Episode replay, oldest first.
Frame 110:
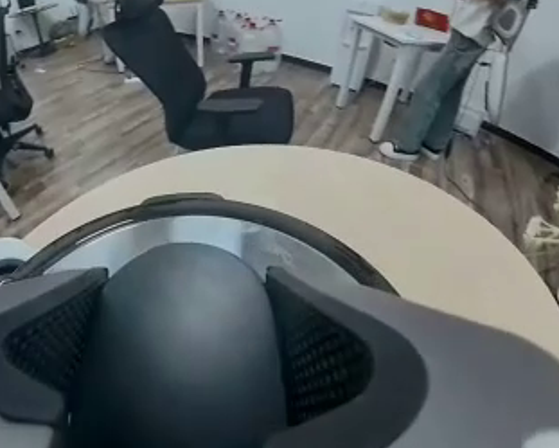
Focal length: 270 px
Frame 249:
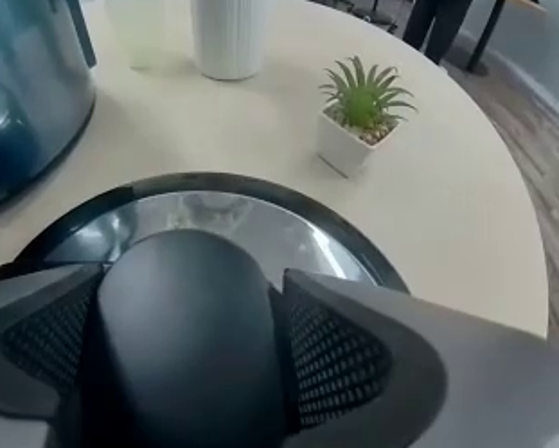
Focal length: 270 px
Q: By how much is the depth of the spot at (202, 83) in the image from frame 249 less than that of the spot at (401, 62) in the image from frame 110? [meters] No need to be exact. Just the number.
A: 1.2
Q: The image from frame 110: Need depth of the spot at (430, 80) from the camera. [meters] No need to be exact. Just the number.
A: 1.5
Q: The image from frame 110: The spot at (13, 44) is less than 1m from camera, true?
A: no
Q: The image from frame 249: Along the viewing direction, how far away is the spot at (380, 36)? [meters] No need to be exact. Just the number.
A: 0.4
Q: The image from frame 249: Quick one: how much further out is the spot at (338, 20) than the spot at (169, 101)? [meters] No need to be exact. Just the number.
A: 0.2
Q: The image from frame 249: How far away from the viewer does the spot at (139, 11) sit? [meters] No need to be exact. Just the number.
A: 0.2
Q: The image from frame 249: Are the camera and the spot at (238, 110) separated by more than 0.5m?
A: no
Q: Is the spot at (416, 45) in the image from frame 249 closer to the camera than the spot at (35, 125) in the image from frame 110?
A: no
